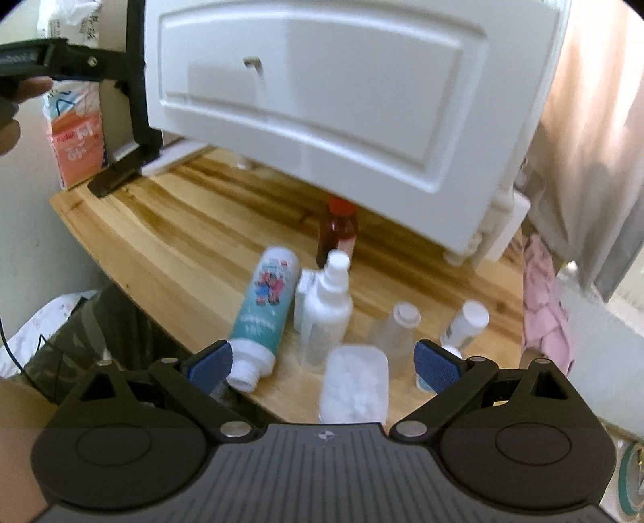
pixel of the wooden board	(161, 233)
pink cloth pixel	(543, 302)
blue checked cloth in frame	No.
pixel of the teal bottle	(264, 310)
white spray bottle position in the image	(328, 310)
